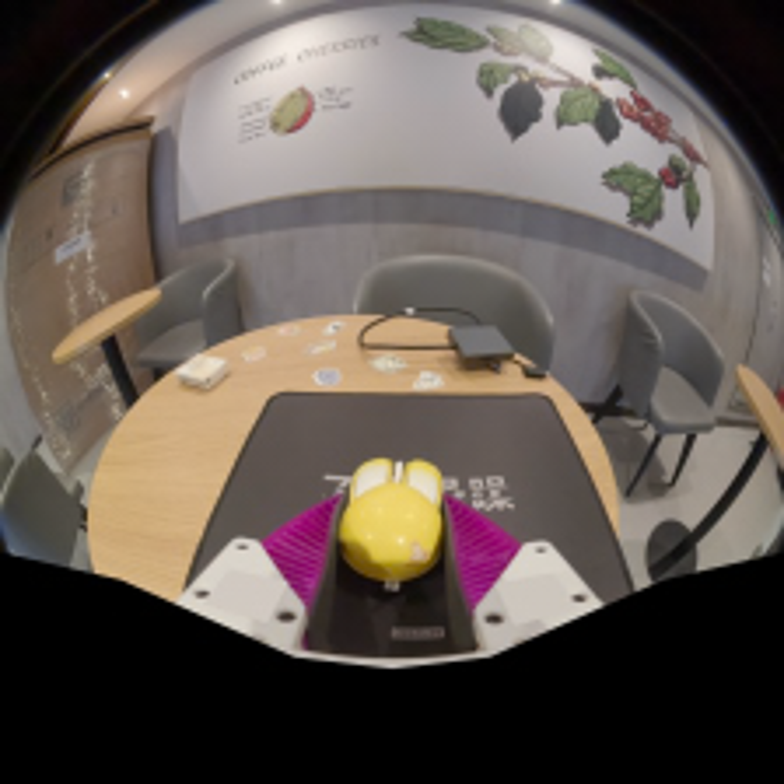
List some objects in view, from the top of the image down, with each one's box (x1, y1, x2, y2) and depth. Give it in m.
1. gray chair: [354, 256, 553, 371]; 1.008 m
2. gray chair: [133, 259, 242, 371]; 1.483 m
3. small wooden table: [88, 315, 620, 598]; 0.228 m
4. white small box: [175, 354, 228, 388]; 0.332 m
5. white sticker: [371, 354, 406, 374]; 0.374 m
6. white sticker: [312, 368, 343, 385]; 0.355 m
7. white sticker: [413, 371, 444, 388]; 0.348 m
8. black desk mat: [189, 392, 634, 602]; 0.241 m

